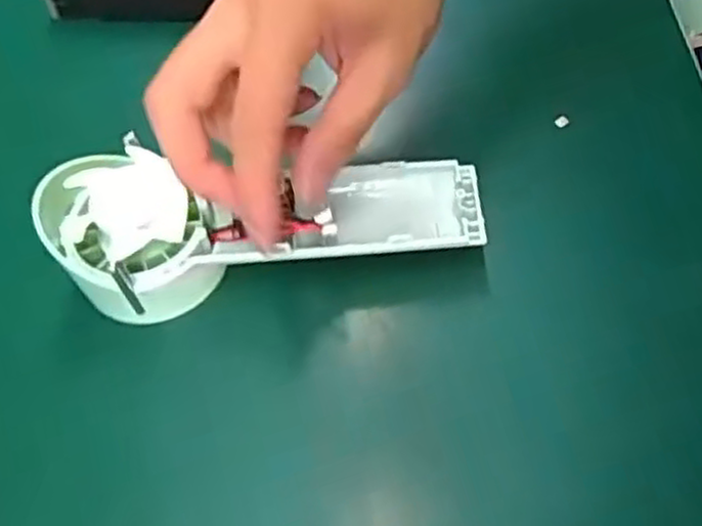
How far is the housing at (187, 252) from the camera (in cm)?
32.2
